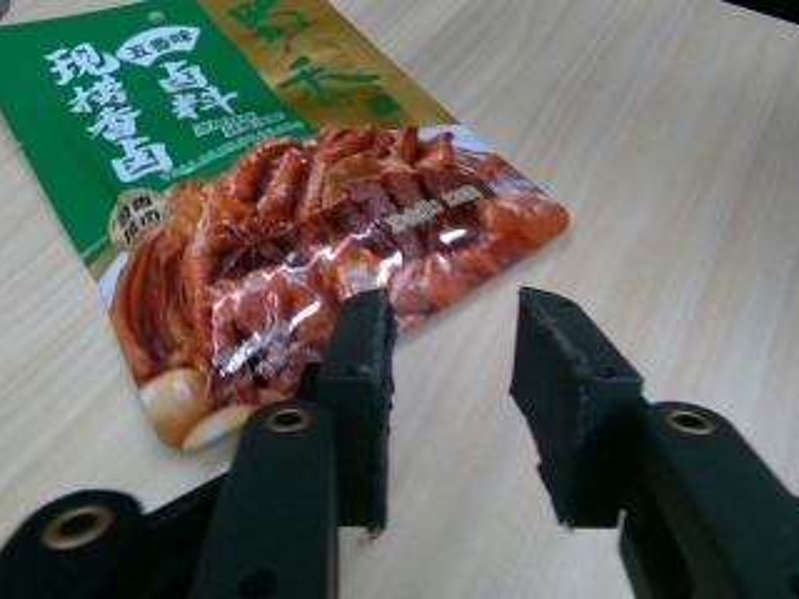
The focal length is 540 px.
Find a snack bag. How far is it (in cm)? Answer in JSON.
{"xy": [265, 180], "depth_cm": 20.8}
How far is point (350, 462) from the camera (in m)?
0.076
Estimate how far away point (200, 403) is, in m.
0.163
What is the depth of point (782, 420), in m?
0.174
